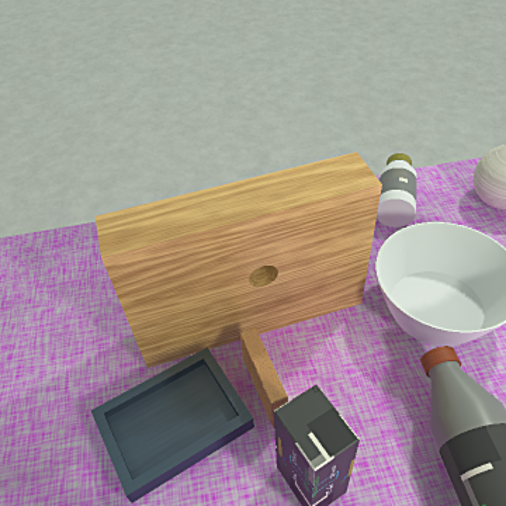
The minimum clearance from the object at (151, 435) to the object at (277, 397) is 14 millimetres.
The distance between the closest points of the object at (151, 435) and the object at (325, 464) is 38 millimetres.
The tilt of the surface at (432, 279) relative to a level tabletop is 1 degree.
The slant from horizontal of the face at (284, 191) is 0 degrees.
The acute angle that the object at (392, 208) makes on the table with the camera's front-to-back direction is 17 degrees.
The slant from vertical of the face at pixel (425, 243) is 20 degrees.
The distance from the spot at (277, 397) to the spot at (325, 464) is 94 millimetres.
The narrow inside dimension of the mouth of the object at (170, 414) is 64 millimetres.
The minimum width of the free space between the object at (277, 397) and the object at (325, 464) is 26 millimetres.
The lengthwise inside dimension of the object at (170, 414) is 95 millimetres.
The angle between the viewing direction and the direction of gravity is 42 degrees.
